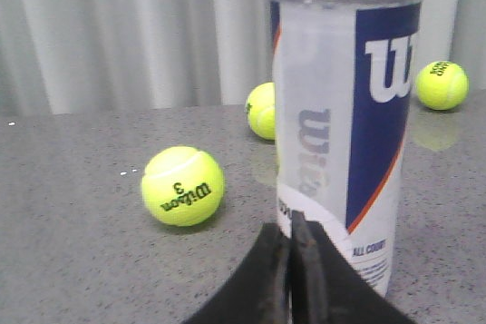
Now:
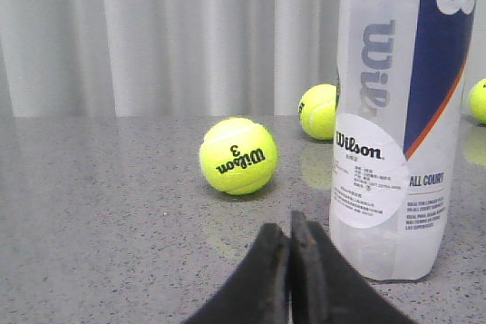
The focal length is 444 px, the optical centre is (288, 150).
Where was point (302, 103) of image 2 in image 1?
[249, 104]
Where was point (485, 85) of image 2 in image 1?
[432, 72]
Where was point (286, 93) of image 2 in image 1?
[233, 85]
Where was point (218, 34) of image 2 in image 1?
[156, 24]
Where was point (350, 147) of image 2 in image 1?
hidden
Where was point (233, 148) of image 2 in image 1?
[176, 186]
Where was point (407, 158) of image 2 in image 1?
[349, 232]
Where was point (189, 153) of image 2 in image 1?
[132, 167]
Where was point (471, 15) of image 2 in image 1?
[407, 96]
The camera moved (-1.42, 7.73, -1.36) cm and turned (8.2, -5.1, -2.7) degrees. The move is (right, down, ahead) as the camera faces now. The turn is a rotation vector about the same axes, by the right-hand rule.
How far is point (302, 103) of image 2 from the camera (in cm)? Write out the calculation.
Match in image 1: (249, 104)
Lens distortion: small
Without the rotation = (249, 104) rotated by (-8.2, 5.1, 2.7) degrees = (289, 167)
Shift in y = 167 - 103 = 64 px
Pixels from centre = 167 - 150 = 17 px
Depth = (focal length × move down - pixels from centre × move ahead) / shift = (444 × 7.73 - 17 × (-1.36)) / 64 = (3432.12 - (-23.12)) / 64 = 3455.24 / 64 = 54.0 cm
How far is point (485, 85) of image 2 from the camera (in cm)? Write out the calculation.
Match in image 1: (432, 72)
Lens distortion: small
Without the rotation = (432, 72) rotated by (-8.2, 5.1, 2.7) degrees = (477, 143)
Shift in y = 143 - 85 = 58 px
Pixels from centre = 143 - 150 = -7 px
Depth = (focal length × move down - pixels from centre × move ahead) / shift = (444 × 7.73 - (-7) × (-1.36)) / 58 = (3432.12 - 9.52) / 58 = 3422.6 / 58 = 59.0 cm
